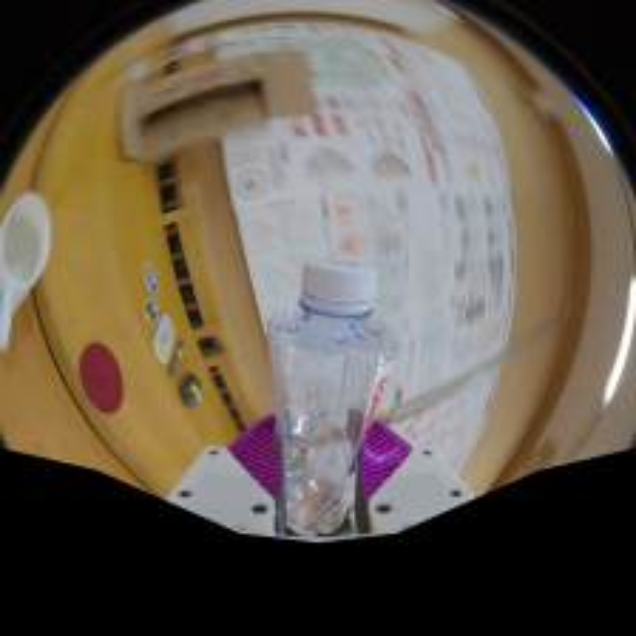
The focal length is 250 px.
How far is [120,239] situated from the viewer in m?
0.304

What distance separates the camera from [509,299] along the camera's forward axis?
0.973 meters

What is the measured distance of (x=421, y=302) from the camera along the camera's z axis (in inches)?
32.33

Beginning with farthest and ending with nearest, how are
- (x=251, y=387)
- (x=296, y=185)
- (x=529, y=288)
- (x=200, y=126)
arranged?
(x=529, y=288) → (x=251, y=387) → (x=296, y=185) → (x=200, y=126)

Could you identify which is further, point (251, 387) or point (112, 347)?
point (251, 387)

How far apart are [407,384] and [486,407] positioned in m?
0.842

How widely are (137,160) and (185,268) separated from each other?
1.133 feet

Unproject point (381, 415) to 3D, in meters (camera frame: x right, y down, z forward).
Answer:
(0.267, 0.415, 0.963)

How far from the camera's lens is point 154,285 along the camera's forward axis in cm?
43.6

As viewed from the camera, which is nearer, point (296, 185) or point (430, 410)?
point (296, 185)

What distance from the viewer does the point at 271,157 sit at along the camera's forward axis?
0.553 metres

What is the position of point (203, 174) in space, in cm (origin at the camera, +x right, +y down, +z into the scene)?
(-31.5, -39.0, 54.2)

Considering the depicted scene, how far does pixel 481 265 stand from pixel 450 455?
1289mm

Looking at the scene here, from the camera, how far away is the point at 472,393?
1124 mm

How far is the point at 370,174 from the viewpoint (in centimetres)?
63.5

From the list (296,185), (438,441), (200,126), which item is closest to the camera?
(200,126)

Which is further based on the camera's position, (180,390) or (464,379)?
(464,379)

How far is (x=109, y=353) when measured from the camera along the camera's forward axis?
23.8cm

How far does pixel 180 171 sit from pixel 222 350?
54.4cm

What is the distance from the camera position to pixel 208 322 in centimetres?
66.0

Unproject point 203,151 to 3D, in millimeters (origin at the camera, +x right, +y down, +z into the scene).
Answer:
(-320, -458, 517)

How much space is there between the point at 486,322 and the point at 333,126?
1023mm

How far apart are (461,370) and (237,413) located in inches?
39.02
